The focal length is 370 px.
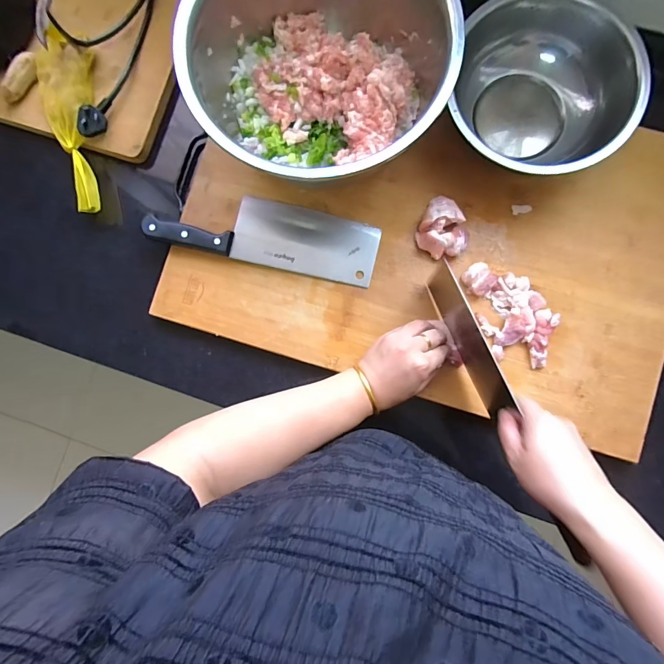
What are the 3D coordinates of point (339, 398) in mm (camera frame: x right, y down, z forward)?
(7, 64, 361)

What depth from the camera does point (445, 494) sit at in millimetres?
245

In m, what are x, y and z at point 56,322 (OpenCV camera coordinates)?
(-0.357, -0.012, 0.485)

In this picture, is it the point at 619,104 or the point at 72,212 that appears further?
the point at 72,212

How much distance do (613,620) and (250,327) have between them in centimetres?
38.7

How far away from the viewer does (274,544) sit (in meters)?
0.16

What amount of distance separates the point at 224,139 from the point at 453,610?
1.275 ft

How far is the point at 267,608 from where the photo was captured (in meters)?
0.14

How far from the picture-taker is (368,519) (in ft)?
0.60

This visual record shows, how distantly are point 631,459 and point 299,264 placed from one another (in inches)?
17.04

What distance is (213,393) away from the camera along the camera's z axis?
46.8 centimetres

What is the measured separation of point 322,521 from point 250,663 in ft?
0.19

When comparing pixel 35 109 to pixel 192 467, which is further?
pixel 35 109

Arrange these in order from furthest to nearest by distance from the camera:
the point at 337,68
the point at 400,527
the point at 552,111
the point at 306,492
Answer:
the point at 552,111
the point at 337,68
the point at 306,492
the point at 400,527

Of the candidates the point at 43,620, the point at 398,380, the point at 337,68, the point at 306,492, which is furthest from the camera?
the point at 337,68

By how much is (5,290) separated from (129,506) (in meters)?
0.45

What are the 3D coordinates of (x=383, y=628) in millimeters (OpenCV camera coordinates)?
(19, 109, 138)

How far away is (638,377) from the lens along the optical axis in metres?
0.42

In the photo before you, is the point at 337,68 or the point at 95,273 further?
the point at 95,273

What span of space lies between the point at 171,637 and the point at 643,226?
569 millimetres

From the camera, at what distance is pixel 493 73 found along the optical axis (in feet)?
1.35

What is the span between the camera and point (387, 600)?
14.6 cm

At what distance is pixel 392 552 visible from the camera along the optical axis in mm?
167
